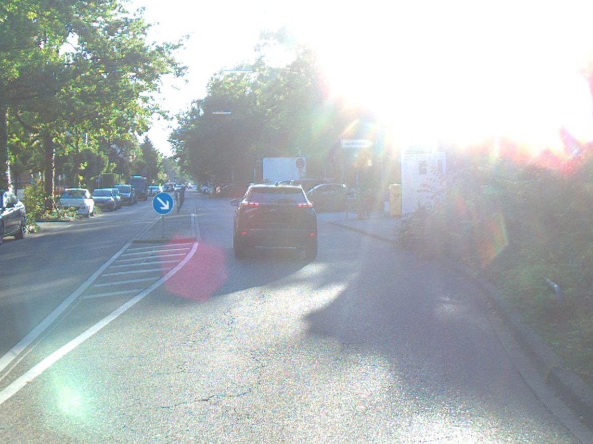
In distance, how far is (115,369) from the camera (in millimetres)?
7017

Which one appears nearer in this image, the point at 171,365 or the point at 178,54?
the point at 171,365

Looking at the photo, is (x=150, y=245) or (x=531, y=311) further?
(x=150, y=245)

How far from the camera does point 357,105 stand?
4748 centimetres

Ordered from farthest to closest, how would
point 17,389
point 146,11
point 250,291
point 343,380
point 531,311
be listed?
1. point 146,11
2. point 250,291
3. point 531,311
4. point 343,380
5. point 17,389

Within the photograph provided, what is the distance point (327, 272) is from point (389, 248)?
6.32m

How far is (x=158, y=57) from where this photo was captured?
38538 mm

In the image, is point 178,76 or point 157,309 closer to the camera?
point 157,309

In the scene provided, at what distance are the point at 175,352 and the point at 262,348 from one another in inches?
33.5

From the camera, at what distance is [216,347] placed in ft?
26.8

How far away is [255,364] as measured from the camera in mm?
7398

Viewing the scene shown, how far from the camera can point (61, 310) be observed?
1030 cm

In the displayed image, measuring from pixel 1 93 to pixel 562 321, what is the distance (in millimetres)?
23295

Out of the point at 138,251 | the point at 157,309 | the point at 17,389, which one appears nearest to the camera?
the point at 17,389

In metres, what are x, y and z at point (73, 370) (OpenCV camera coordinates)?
(-1.86, 1.18, 6.99)

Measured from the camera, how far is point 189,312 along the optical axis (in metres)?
10.3

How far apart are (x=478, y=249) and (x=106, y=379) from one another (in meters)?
10.4

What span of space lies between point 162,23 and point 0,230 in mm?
21288

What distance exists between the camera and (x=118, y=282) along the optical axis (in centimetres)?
1325

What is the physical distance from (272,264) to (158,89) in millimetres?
30372

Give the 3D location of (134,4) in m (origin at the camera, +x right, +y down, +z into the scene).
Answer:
(-7.77, -9.97, 39.77)

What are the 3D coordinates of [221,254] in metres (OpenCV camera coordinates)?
(-1.66, 0.68, 18.41)

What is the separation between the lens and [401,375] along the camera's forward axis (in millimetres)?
7052
